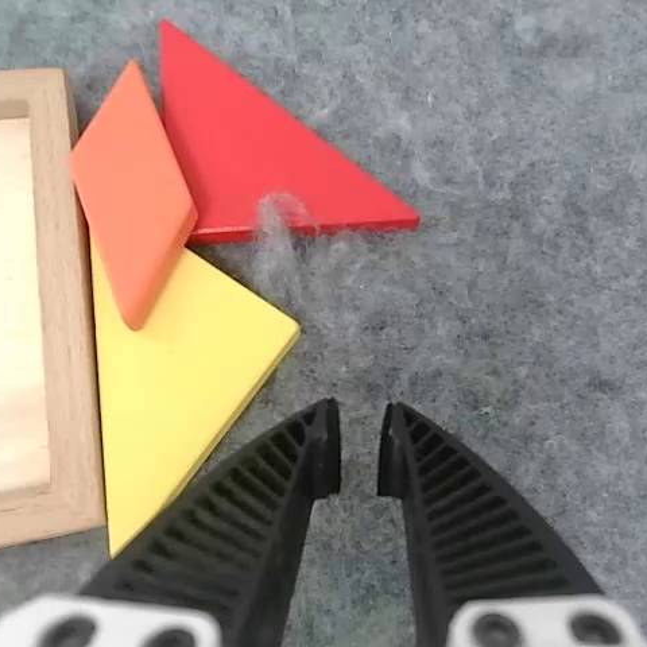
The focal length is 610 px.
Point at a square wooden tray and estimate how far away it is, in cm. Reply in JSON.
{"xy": [22, 479], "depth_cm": 14.2}
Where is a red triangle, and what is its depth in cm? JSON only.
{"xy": [243, 151], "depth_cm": 16.8}
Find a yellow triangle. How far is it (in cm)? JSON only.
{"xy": [177, 378], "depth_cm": 14.6}
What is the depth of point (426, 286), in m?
0.172
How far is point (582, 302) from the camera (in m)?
0.177
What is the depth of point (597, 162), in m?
0.192
